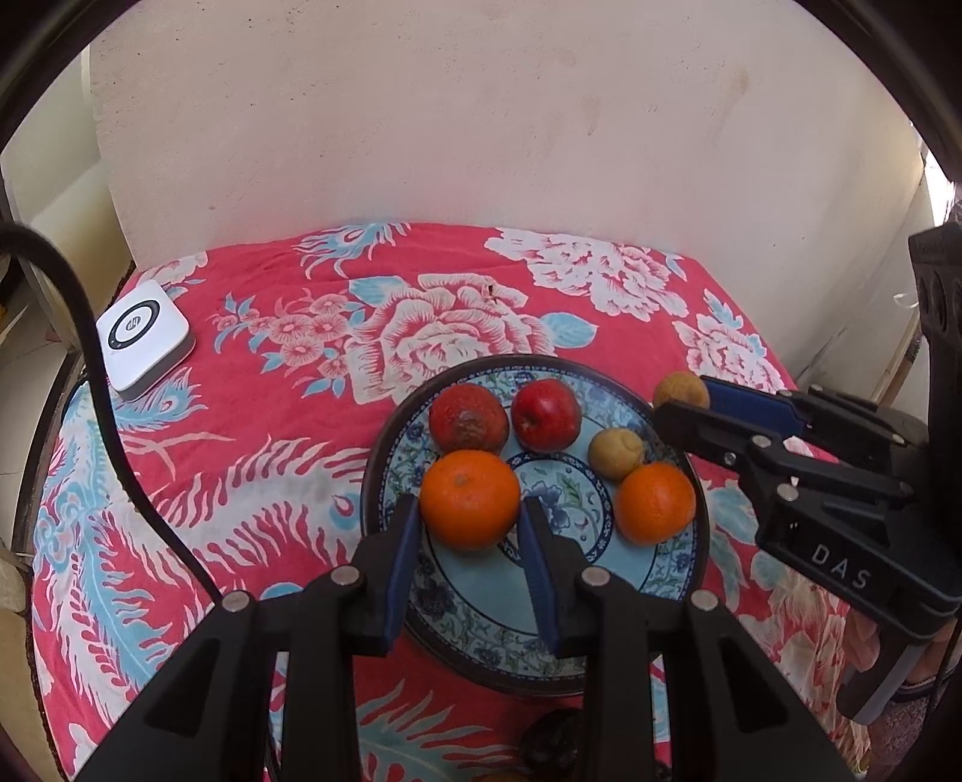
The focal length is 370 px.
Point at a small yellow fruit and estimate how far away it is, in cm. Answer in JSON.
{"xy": [616, 452], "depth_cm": 14.4}
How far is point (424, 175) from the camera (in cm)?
22.5
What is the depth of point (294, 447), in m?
0.14
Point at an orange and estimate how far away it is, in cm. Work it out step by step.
Location: (469, 500)
Opposite edges: (419, 500), (519, 500)
Apparent size = 519 - 419 = 100 px
Real size ≈ 3.2 cm
Depth = focal length · real size / apparent size = 370 · 3.2 / 100 = 11.8 cm
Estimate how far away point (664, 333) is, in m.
0.23
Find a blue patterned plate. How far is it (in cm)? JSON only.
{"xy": [469, 609], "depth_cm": 11.6}
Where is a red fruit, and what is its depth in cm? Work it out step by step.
Location: (546, 414)
Opposite edges: (539, 380), (552, 451)
Apparent size = √((552 - 539)² + (451 - 380)²) = 72 px
Real size ≈ 3.0 cm
Depth = focal length · real size / apparent size = 370 · 3.0 / 72 = 15.4 cm
